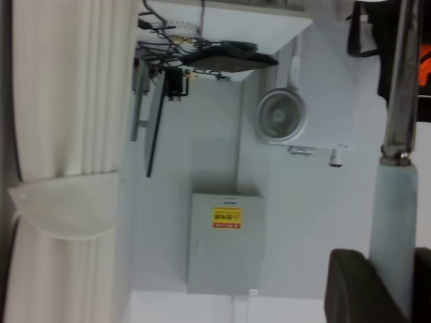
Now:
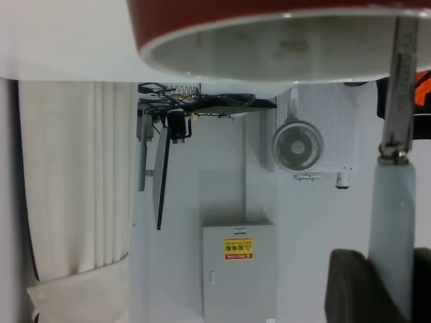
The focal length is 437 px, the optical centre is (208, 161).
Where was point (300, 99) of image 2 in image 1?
[301, 70]
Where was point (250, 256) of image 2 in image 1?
[238, 226]
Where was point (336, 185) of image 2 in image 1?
[330, 163]
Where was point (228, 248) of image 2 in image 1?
[217, 216]
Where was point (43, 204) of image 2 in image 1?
[31, 95]
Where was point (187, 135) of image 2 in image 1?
[183, 93]
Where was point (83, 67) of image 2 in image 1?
out of view
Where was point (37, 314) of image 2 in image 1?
[18, 217]
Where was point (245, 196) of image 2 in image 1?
[237, 166]
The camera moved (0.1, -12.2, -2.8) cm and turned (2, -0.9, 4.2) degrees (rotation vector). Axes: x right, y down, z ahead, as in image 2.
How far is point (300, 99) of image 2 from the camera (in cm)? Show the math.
In image 1: (301, 70)
Lens distortion: small
With the camera's turn undone = (301, 70) rotated by (-2, 0.9, -4.2) degrees = (301, 79)
Parallax in y = 79 - 99 = -20 px
Pixels from centre = 79 - 161 = -82 px
Depth = (focal length * move down - pixels from centre * move ahead) / parallax = (437 * (-12.2) - (-82) * (-2.8)) / (-20) = (-5331.4 - 229.6) / (-20) = -5561 / (-20) = 278.1 cm
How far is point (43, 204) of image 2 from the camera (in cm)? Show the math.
In image 1: (31, 95)
Lens distortion: small
With the camera's turn undone = (31, 95) rotated by (-2, 0.9, -4.2) degrees = (36, 124)
Parallax in y = 124 - 204 = -80 px
Pixels from centre = 124 - 161 = -37 px
Depth = (focal length * move down - pixels from centre * move ahead) / parallax = (437 * (-12.2) - (-37) * (-2.8)) / (-80) = (-5331.4 - 103.6) / (-80) = -5435 / (-80) = 67.9 cm
